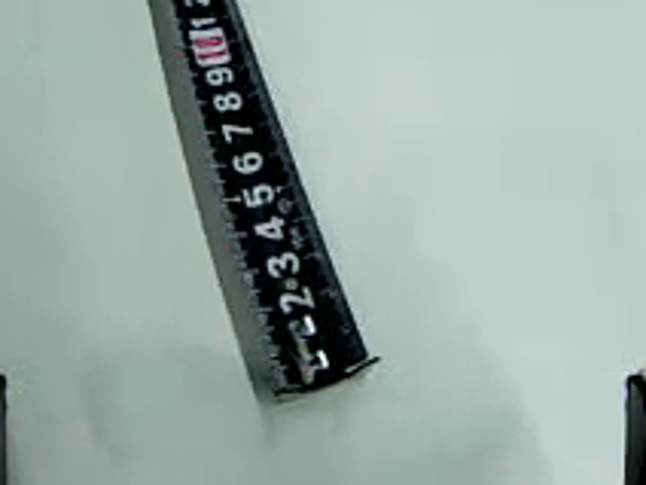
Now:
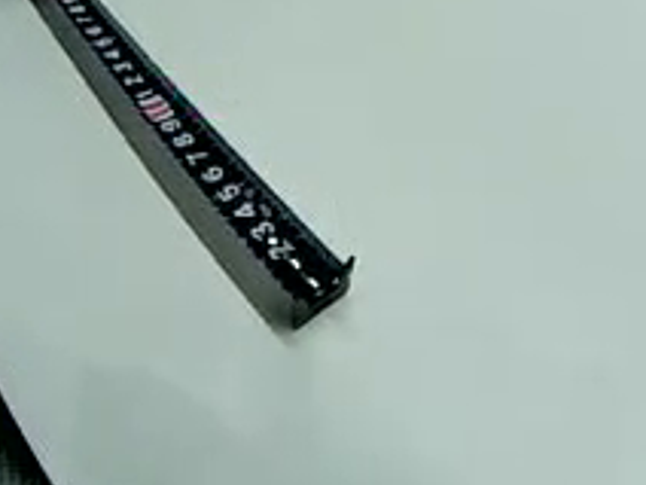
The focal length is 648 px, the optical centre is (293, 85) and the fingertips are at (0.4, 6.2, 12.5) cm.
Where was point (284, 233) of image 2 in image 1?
[309, 279]
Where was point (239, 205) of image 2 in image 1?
[265, 219]
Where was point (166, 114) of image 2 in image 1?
[219, 58]
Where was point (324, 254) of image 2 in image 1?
[348, 330]
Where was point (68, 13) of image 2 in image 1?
out of view
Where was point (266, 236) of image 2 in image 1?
[285, 274]
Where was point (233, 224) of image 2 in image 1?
[246, 244]
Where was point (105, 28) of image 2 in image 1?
out of view
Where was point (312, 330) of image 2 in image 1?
[301, 409]
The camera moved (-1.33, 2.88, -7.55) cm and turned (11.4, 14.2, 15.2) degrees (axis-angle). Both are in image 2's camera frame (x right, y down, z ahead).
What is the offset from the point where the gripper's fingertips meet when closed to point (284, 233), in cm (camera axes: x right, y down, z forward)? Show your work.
Same point in image 1: (309, 279)
Lens distortion: small
With the camera's turn undone = (309, 279) rotated by (-11.4, -14.2, -15.2) degrees = (217, 444)
Parallax in y = 444 − 233 = 211 px
Pixels from centre = 444 − 85 = 359 px
Depth = (focal length × move down − pixels from centre × move ahead) / parallax = (648 × 2.88 − 359 × (-7.55)) / 211 = (1866.24 − (-2710.45)) / 211 = 4576.69 / 211 = 21.7 cm
Right of the camera = (x − centre x) × depth / focal length = (284 − 293) × 21.7 / 648 = -0.3 cm
Down from the camera = (y − centre y) × depth / focal length = (233 − 85) × 21.7 / 648 = 5.0 cm
Offset = (right, down, depth) − fingertips = (-0.3, 5.0, 21.7) − (0.4, 6.2, 12.5) = (-0.7, -1.2, 9.2) cm
Would closing now pinch that exact spot? no
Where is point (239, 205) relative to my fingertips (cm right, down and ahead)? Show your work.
Same point in image 1: (265, 219)
Lens distortion: small
With the camera's turn undone = (265, 219) rotated by (-11.4, -14.2, -15.2) degrees = (152, 394)
Parallax in y = 394 − 205 = 189 px
Pixels from centre = 394 − 85 = 309 px
Depth = (focal length × move down − pixels from centre × move ahead) / parallax = (648 × 2.88 − 309 × (-7.55)) / 189 = (1866.24 − (-2332.95)) / 189 = 4199.19 / 189 = 22.2 cm
Right of the camera = (x − centre x) × depth / focal length = (239 − 293) × 22.2 / 648 = -1.8 cm
Down from the camera = (y − centre y) × depth / focal length = (205 − 85) × 22.2 / 648 = 4.1 cm
Offset = (right, down, depth) − fingertips = (-1.8, 4.1, 22.2) − (0.4, 6.2, 12.5) = (-2.2, -2.1, 9.7) cm
Would closing now pinch that exact spot? no
